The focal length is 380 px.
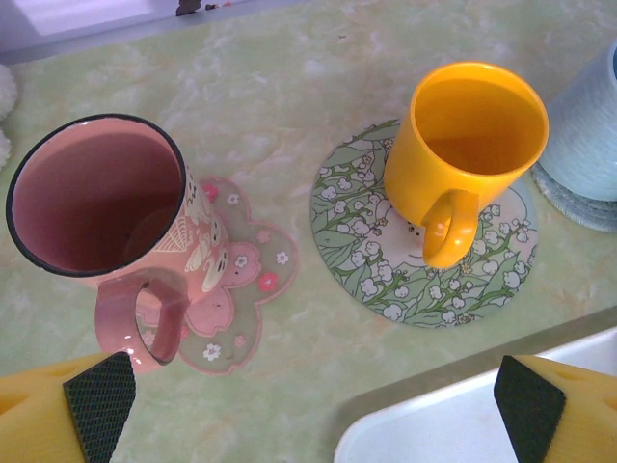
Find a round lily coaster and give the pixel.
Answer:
(386,271)

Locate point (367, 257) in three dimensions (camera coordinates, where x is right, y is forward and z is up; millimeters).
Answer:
(46, 292, -20)

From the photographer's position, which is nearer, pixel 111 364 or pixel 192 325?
pixel 111 364

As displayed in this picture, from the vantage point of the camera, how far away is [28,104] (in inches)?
13.63

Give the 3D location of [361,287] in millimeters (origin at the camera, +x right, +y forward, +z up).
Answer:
(39, 285, -43)

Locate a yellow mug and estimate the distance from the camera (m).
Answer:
(472, 145), 0.288 m

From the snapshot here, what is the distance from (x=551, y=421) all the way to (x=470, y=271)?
0.750ft

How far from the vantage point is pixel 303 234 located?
30.2 centimetres

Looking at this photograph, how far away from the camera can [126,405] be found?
0.303 feet

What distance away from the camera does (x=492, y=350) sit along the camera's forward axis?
27.1 centimetres

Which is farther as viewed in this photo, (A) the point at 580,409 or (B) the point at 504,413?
(B) the point at 504,413

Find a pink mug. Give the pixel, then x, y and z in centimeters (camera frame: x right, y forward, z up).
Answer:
(97, 203), at (-13.3, 23.7, 1.8)

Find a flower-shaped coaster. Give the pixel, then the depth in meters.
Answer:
[242,280], 0.288 meters

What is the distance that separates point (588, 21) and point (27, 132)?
1.793ft

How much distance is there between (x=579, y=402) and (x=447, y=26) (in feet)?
1.308

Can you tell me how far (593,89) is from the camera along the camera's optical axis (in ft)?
0.831

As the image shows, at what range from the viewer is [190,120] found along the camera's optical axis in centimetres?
34.0

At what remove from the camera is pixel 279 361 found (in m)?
0.269

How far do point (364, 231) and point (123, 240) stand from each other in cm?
18.3

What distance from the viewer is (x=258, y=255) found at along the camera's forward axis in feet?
0.967
